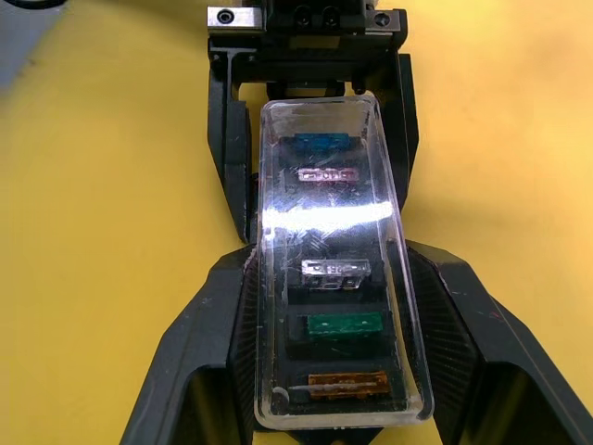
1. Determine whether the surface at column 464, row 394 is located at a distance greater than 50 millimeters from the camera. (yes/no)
yes
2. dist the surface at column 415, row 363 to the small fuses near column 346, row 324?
17 millimeters
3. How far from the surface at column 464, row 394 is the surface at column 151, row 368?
53 millimeters
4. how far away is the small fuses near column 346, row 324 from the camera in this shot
82 millimeters
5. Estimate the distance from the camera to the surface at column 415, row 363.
77 millimeters
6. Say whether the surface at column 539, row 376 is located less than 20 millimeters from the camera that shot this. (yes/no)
no
